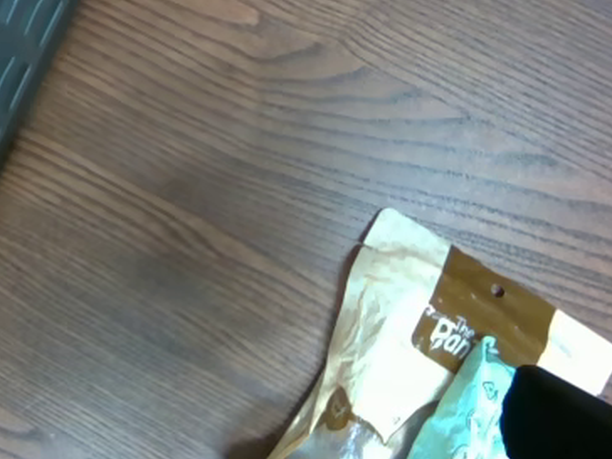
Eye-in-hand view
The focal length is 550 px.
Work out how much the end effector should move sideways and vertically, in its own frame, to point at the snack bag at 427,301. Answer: Right by 111 millimetres; down by 115 millimetres.
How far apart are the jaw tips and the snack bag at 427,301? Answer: About 241 millimetres.
